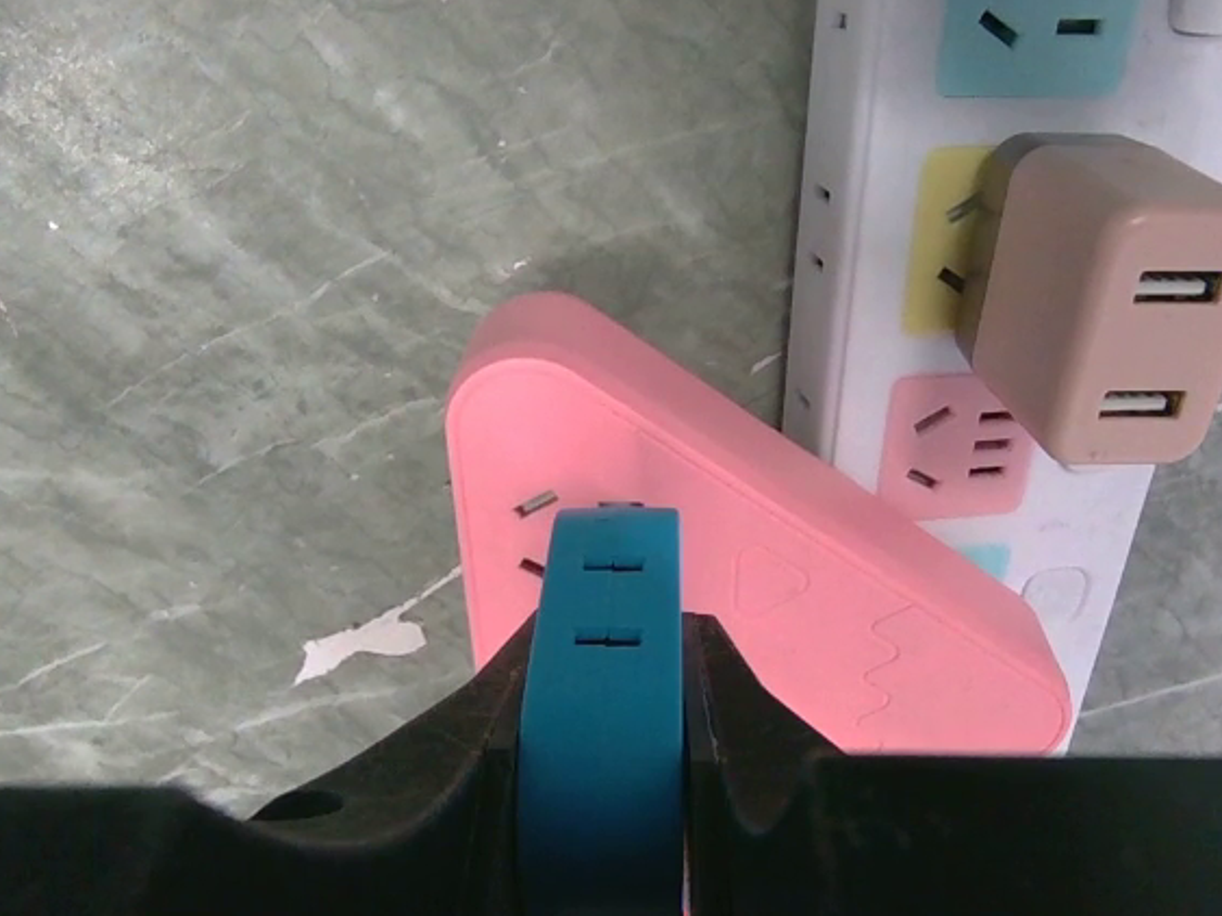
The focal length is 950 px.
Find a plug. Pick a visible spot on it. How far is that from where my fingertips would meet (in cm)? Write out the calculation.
Where the fingertips would meet: pixel (629, 626), depth ≈ 14.9 cm
Plug: pixel (1125, 250), depth ≈ 12.5 cm
Ahead = object depth − fingertip depth = 12.5 − 14.9 = -2.4 cm
Right of the fingertips ≈ 6.7 cm
Down from the fingertips ≈ -5.3 cm
Total distance = √(ahead² + right² + down²) = √((-2.4)² + 6.7² + (-5.3)²) = 8.9 cm
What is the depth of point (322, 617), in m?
0.221
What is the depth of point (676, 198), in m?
0.186
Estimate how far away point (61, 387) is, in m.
0.183
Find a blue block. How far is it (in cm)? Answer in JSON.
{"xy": [1036, 44], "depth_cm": 15.3}
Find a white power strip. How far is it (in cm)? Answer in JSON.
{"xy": [1188, 105], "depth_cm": 16.3}
